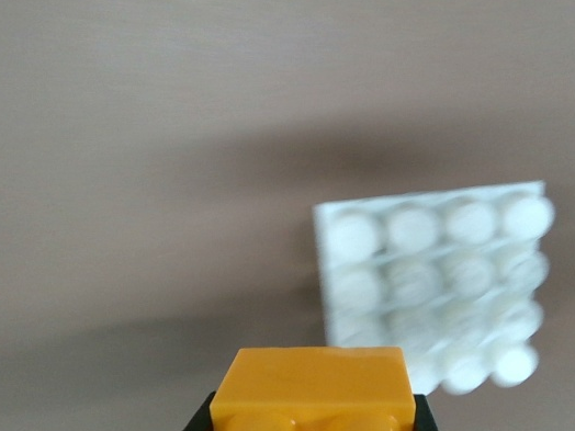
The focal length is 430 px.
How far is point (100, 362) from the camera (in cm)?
25.1
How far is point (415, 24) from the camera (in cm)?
20.9
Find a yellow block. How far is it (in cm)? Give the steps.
Position in the image: (320, 417)
Edge pixels: (214, 429), (410, 429)
Span in pixels = 410 - 214 = 196 px
True span ≈ 5.9 cm
Distance = focal length * true span / span in pixels = 430 * 5.9 / 196 = 12.9 cm
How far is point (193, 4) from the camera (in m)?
0.194
